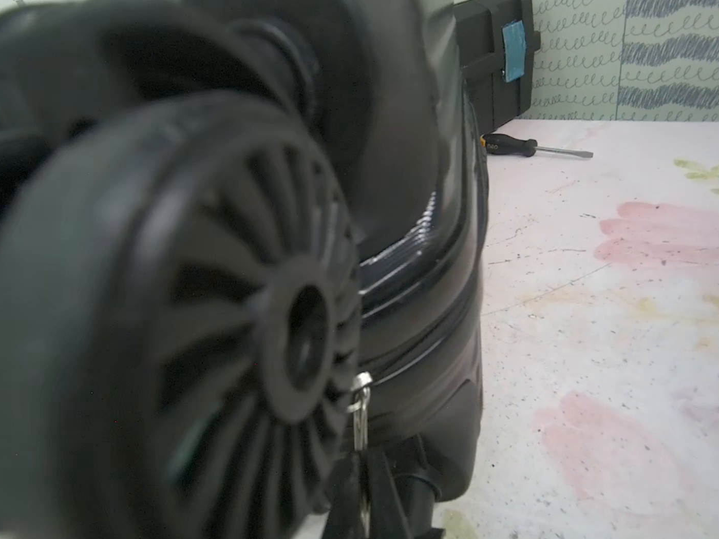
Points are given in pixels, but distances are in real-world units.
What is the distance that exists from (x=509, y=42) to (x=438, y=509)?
582 mm

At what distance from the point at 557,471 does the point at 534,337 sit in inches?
3.49

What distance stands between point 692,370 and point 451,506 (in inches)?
6.20

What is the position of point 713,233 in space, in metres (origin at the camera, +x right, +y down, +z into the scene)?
(0.285, -0.027, 0.270)

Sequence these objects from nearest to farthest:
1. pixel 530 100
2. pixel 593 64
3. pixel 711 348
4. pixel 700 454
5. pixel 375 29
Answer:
1. pixel 375 29
2. pixel 700 454
3. pixel 711 348
4. pixel 593 64
5. pixel 530 100

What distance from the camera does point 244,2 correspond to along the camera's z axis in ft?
0.221

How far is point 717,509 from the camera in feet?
0.472

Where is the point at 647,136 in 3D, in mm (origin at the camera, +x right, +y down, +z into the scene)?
(368, -159, 433)

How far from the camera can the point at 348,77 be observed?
2.76 inches

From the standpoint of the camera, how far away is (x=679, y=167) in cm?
35.8

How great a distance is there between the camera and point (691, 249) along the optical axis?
26.3 cm

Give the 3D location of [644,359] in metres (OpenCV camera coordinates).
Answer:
(0.175, 0.052, 0.206)

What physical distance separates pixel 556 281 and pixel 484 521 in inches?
7.27

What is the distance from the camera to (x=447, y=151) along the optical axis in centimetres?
10.0

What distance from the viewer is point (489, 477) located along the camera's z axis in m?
0.180

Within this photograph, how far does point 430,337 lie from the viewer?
104 millimetres

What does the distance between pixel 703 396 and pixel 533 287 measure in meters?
0.120

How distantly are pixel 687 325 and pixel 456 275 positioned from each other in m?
0.216

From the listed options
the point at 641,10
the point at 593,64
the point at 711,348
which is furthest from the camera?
the point at 593,64

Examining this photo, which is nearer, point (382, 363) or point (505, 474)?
point (382, 363)

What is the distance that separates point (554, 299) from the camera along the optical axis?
10.35 inches

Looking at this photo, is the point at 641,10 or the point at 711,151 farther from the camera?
the point at 641,10

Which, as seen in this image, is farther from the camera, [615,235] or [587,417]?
[615,235]
